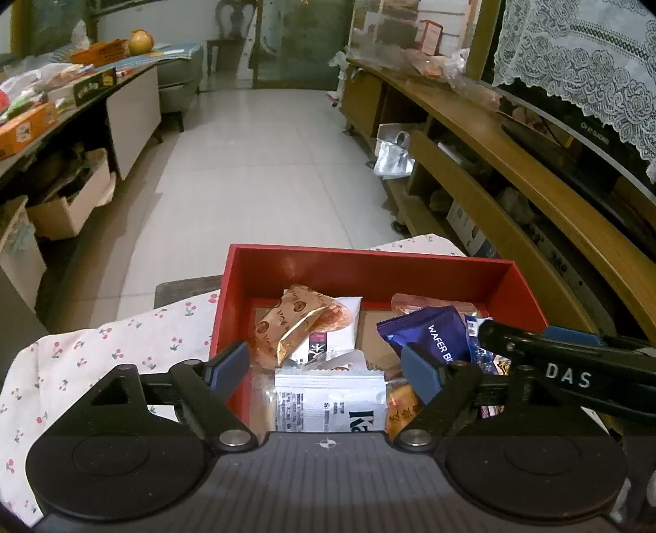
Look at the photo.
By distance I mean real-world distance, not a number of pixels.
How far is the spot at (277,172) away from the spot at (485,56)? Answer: about 79.2 cm
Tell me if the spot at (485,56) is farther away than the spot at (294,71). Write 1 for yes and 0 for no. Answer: 0
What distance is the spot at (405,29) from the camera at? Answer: about 96.8 cm
